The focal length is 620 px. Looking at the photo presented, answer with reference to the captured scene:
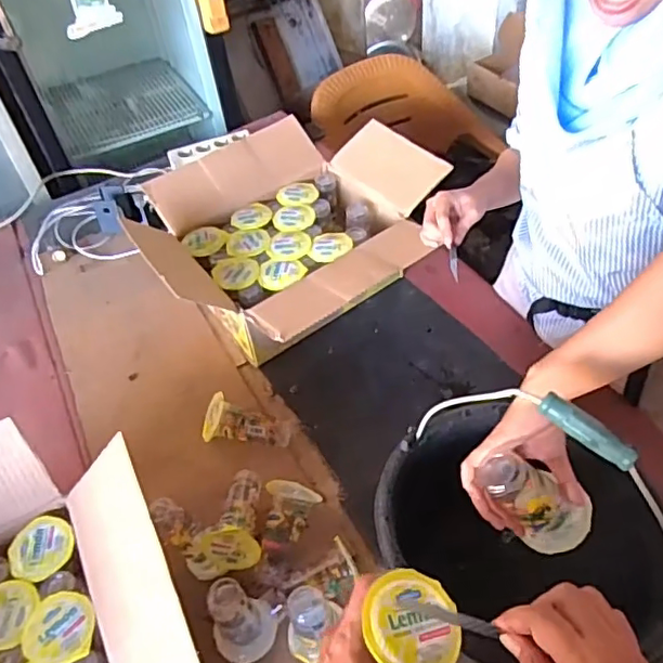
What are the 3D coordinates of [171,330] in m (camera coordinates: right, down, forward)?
(-0.286, -0.001, 1.108)

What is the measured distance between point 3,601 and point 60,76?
1.515m

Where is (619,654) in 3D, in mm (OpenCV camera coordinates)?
(167, 188, 360)

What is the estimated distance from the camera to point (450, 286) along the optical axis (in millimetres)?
1097

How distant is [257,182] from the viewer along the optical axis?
112.7 centimetres

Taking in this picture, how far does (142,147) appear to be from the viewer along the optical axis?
157.8cm

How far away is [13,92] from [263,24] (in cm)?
85.3

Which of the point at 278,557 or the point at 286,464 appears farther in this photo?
the point at 286,464

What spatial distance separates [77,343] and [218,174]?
39.3 centimetres

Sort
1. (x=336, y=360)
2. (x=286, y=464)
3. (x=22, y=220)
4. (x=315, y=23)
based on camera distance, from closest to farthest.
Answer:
(x=286, y=464) < (x=336, y=360) < (x=22, y=220) < (x=315, y=23)

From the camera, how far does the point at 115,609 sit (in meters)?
0.635

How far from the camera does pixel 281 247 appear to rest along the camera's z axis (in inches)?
40.82

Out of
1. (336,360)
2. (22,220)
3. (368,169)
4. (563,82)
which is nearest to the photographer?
(563,82)

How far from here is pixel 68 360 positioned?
42.57 inches

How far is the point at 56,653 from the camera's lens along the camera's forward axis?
0.633 meters

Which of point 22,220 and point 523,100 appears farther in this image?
point 22,220

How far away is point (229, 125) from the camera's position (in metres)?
1.594

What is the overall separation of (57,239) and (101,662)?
882 millimetres

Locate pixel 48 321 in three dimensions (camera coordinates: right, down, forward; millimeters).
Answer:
(-525, -19, 1148)

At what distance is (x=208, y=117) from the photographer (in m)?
1.693

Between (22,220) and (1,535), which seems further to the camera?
(22,220)

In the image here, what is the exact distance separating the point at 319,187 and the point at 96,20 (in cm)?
60.9

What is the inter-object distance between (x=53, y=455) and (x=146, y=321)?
0.311m
